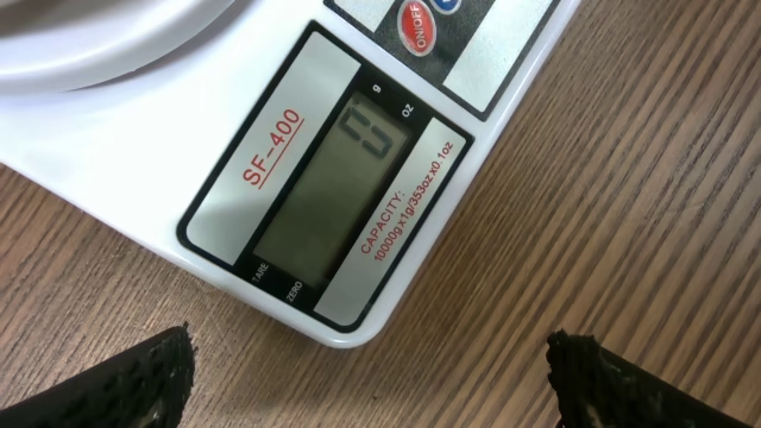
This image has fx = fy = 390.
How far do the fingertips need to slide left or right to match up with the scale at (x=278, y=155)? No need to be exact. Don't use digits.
Three centimetres to the left.
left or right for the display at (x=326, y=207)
Left.
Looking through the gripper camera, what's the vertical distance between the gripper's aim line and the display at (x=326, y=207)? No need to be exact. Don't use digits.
Three centimetres up.
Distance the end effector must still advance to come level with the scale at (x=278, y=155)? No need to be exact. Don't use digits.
Three centimetres.
